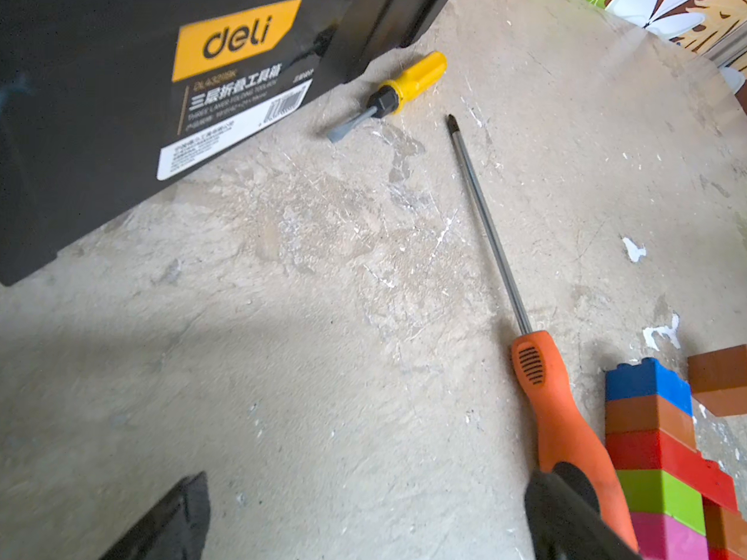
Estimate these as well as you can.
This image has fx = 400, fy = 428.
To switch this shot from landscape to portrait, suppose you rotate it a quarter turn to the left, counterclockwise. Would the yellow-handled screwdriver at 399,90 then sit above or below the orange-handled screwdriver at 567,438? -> Below.
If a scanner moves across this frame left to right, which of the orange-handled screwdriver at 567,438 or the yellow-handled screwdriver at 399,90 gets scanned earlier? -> The yellow-handled screwdriver.
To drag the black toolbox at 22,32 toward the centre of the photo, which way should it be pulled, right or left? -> Right.
